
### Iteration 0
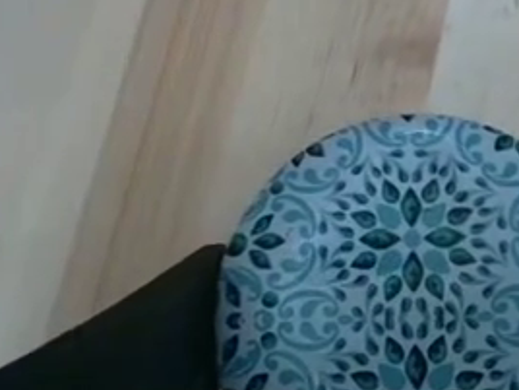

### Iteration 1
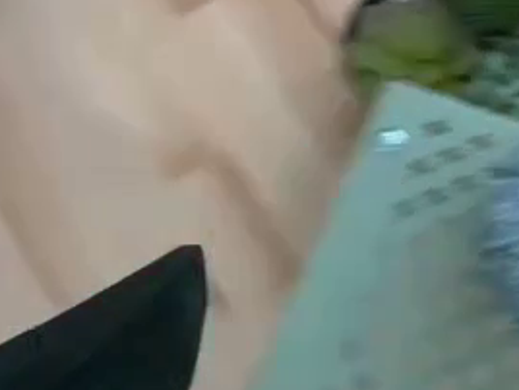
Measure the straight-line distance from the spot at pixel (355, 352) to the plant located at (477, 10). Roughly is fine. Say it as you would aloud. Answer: Seventeen centimetres
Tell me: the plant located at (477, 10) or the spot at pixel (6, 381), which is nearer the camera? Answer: The spot at pixel (6, 381)
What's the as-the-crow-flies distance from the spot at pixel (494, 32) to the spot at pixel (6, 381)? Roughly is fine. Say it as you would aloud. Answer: Twenty-seven centimetres
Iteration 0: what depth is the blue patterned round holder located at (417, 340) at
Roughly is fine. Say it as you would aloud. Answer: Nine centimetres
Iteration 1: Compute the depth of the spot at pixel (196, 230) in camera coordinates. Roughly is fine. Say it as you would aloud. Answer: Thirty-six centimetres
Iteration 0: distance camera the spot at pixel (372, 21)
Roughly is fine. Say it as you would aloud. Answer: Fourteen centimetres
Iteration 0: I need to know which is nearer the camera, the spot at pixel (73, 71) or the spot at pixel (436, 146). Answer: The spot at pixel (436, 146)
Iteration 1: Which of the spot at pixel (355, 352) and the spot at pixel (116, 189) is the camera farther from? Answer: The spot at pixel (116, 189)
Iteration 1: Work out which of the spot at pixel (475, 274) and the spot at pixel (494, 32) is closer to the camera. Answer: The spot at pixel (475, 274)
